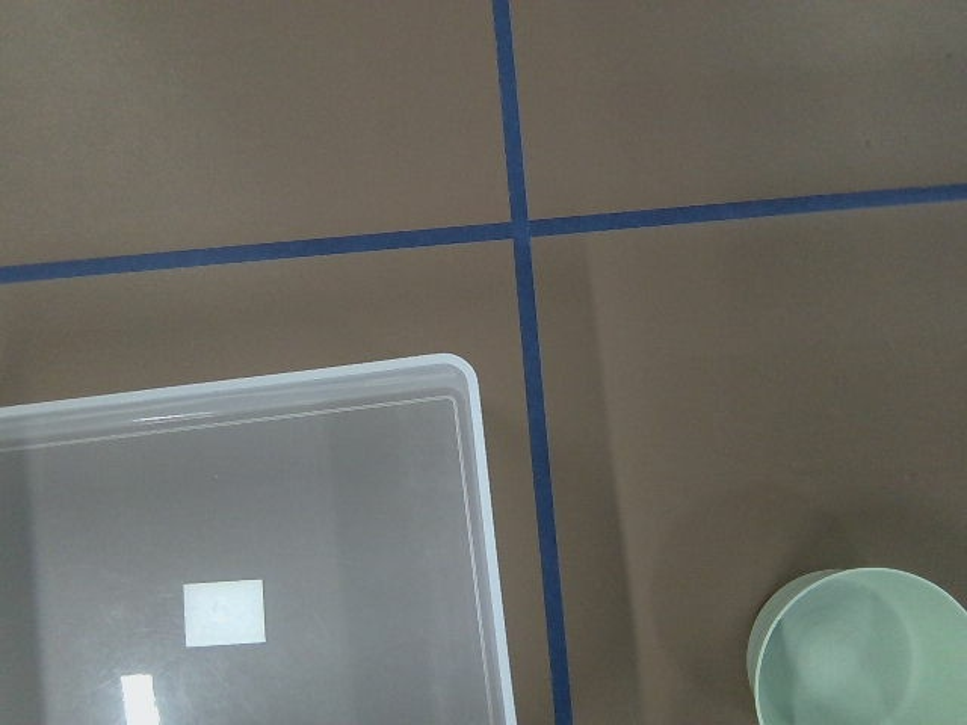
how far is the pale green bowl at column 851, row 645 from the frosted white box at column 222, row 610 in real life roughly 14.0 inches
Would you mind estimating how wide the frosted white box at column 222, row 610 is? roughly 1.8 inches
